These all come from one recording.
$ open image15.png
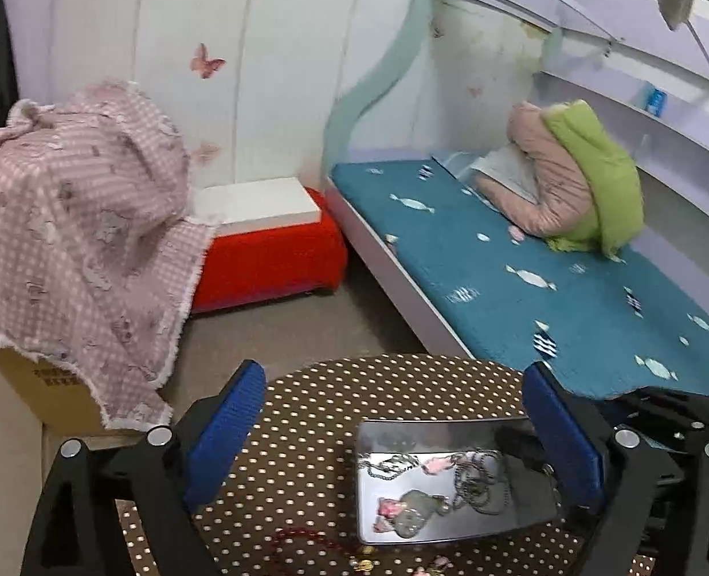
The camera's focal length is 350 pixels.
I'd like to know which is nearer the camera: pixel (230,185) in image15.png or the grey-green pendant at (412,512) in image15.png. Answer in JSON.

{"value": "grey-green pendant at (412,512) in image15.png"}

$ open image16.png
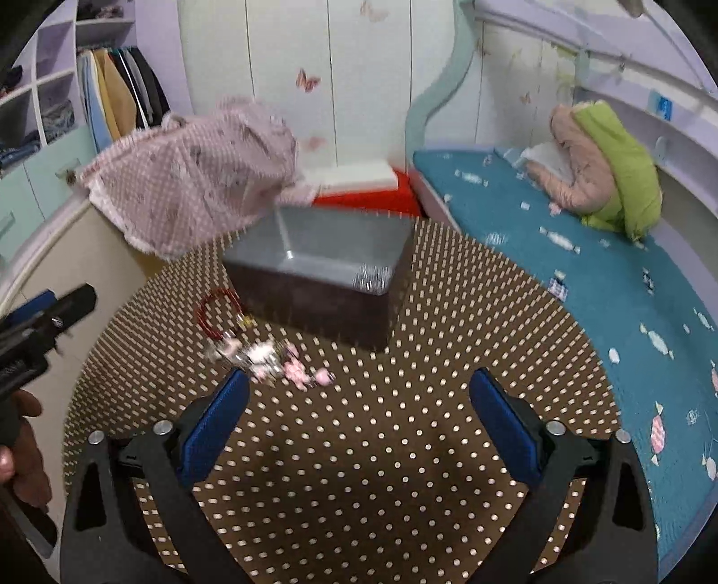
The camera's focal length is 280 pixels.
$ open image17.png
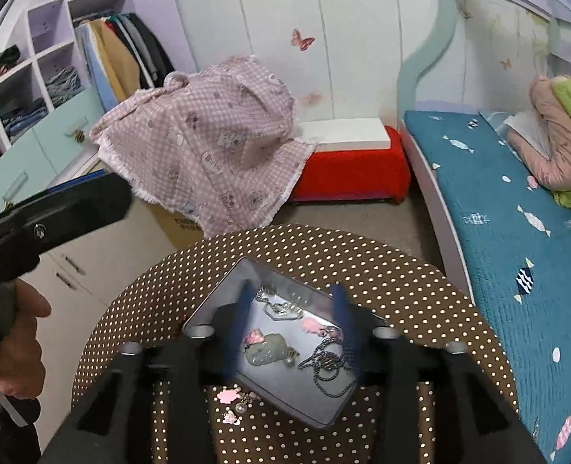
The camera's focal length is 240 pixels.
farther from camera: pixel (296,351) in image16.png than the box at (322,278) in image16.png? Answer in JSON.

{"value": true}

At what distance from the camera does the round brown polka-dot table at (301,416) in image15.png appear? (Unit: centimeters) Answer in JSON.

{"value_cm": 30.5}

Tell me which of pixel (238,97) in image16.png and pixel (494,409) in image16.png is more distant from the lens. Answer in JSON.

{"value": "pixel (238,97) in image16.png"}

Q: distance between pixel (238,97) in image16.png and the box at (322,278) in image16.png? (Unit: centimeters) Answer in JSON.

{"value_cm": 136.4}

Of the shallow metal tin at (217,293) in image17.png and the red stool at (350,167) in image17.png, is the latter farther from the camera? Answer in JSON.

{"value": true}

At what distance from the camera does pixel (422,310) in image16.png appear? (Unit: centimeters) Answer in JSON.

{"value_cm": 24.3}

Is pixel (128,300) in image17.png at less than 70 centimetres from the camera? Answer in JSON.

{"value": true}

